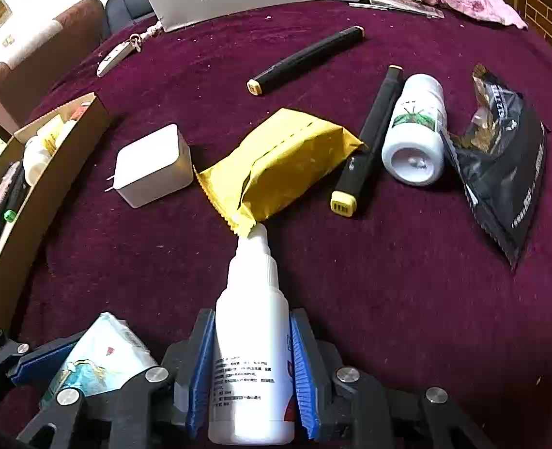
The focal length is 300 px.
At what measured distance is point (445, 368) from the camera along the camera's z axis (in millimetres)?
101

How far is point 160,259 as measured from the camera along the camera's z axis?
163mm

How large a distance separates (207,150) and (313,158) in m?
0.090

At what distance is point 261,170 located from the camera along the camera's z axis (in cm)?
14.4

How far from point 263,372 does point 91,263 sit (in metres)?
0.148

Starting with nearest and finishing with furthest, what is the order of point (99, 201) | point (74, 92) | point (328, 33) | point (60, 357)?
point (60, 357), point (99, 201), point (328, 33), point (74, 92)

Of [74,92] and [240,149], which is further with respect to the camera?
[74,92]

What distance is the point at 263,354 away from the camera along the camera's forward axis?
94 millimetres

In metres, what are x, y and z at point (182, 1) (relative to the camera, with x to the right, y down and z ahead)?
(-0.140, -0.367, 0.368)

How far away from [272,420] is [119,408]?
1.94 inches

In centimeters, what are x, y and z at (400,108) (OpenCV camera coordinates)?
(7.0, -6.5, 14.9)

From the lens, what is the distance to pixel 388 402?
7.0cm

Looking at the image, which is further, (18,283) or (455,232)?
(18,283)

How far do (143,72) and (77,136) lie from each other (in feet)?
0.530

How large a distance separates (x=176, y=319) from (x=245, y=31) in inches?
14.22

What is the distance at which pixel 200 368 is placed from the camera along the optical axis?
80 millimetres

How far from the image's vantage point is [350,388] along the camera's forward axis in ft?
0.236

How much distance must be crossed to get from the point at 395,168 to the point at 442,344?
0.091 metres

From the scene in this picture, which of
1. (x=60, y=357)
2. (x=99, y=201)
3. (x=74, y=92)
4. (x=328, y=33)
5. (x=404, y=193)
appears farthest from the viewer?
(x=74, y=92)

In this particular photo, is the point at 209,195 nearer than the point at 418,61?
Yes

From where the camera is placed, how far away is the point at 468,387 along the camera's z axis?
0.094 meters

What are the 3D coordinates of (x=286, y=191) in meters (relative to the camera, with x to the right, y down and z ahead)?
(0.006, -0.017, 0.155)

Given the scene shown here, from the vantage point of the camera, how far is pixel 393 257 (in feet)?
0.443
